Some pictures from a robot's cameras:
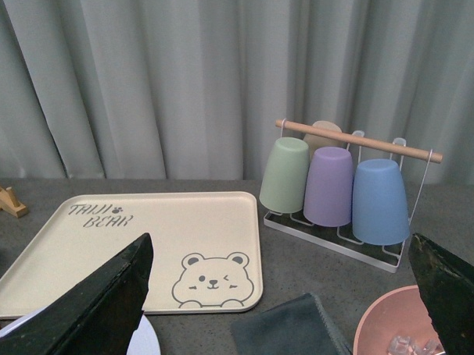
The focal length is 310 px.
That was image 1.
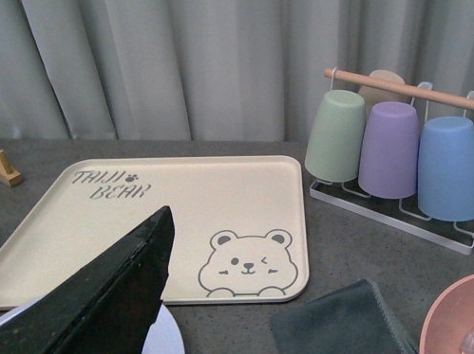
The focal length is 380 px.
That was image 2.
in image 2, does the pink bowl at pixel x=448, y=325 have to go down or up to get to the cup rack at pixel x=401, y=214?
up
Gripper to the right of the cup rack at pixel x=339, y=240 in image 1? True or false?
false
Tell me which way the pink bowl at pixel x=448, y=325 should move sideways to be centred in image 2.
left
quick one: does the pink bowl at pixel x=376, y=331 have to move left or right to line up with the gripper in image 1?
left
